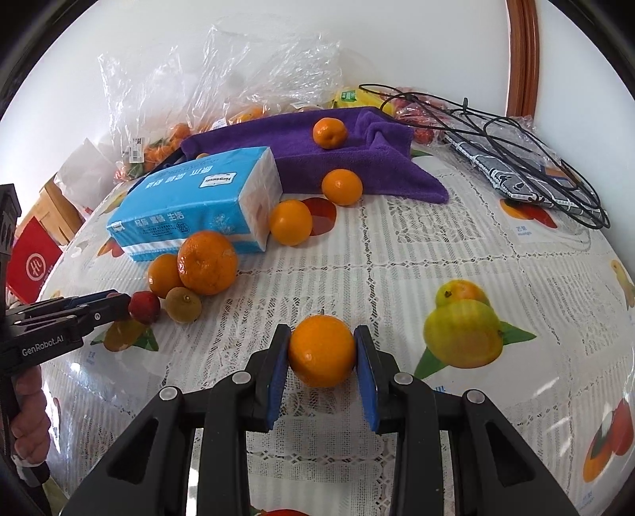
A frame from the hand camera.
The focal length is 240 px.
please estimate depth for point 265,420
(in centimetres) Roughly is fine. The camera is 6cm from point 265,420.
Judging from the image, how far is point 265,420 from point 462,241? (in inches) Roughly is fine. I'd say 7in.
